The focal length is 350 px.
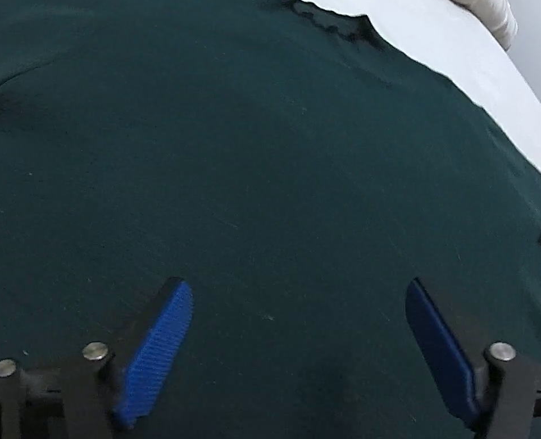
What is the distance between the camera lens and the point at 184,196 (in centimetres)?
16.5

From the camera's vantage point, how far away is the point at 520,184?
0.302m

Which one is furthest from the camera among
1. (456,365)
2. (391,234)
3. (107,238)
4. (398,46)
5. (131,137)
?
(398,46)

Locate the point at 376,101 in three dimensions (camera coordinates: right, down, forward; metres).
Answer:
(0.084, -0.093, 0.256)

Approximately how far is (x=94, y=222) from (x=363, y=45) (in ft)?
0.972

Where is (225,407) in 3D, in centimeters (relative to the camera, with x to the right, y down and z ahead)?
(-2.0, 7.9, 13.0)

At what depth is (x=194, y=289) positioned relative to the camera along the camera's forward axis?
0.149 m

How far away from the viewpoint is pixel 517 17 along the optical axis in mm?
1075

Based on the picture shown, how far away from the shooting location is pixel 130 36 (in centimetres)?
18.9

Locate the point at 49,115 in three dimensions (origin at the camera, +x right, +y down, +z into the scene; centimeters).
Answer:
(-11.5, -5.0, 14.7)

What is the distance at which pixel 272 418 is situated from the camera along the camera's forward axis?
135 mm

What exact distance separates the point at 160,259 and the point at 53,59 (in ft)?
0.446

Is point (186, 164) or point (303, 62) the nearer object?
point (186, 164)

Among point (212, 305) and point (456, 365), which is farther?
point (212, 305)

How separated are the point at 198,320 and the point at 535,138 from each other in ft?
1.778

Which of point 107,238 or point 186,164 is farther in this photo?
point 186,164

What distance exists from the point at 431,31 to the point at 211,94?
42.9cm

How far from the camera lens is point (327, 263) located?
180 millimetres

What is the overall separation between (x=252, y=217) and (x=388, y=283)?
86 millimetres

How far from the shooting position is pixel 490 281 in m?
0.222

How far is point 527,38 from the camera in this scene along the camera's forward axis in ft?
3.458

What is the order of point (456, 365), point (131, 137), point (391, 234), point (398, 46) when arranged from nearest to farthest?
point (456, 365)
point (131, 137)
point (391, 234)
point (398, 46)

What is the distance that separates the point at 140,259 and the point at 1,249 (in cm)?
6.6
